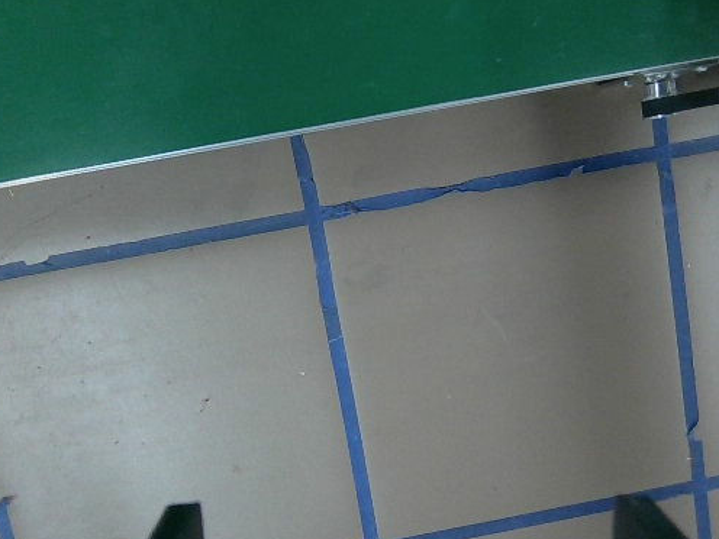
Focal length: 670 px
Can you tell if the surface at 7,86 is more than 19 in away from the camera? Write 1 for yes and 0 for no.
0
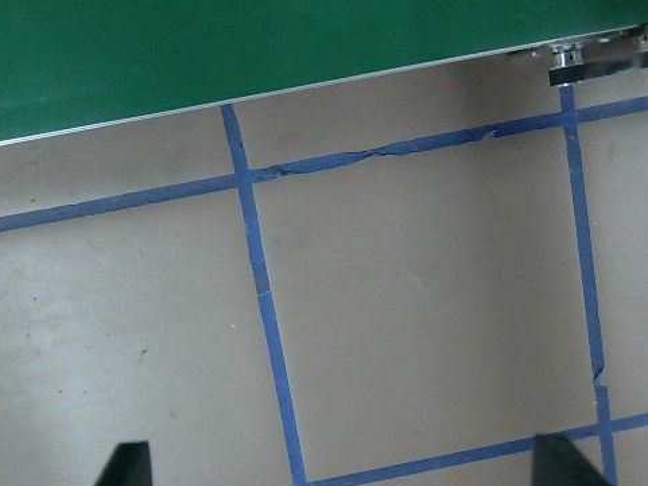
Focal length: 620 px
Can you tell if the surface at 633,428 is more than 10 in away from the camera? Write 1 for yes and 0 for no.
1
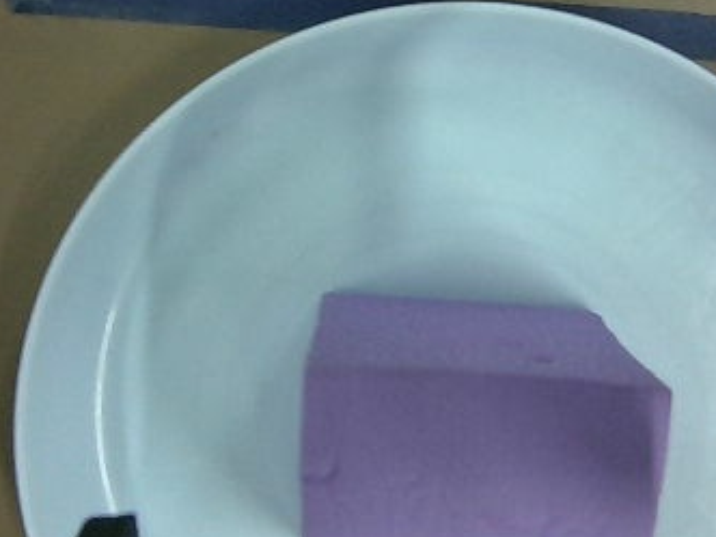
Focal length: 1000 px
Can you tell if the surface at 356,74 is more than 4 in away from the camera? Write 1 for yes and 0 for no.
1
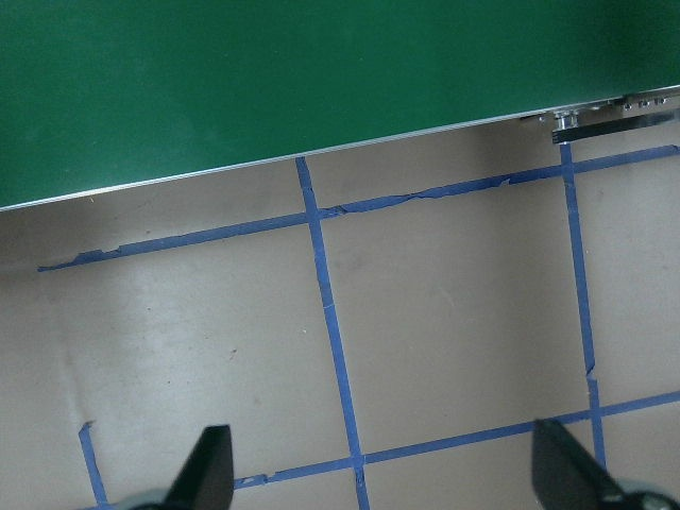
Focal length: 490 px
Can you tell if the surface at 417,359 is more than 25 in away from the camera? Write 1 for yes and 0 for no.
0
